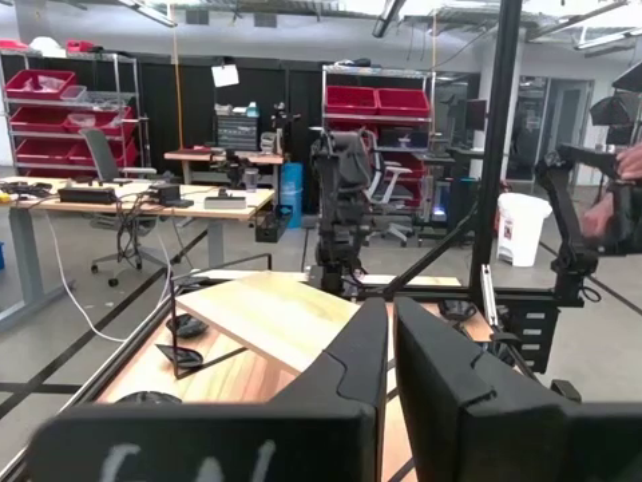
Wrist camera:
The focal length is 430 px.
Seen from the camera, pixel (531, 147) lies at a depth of 4.9 m.
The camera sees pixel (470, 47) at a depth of 4.6 m.
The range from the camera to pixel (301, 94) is 4.6 m.
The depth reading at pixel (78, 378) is 2.1 m.
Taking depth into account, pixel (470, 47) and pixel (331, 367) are 5.3 m apart.
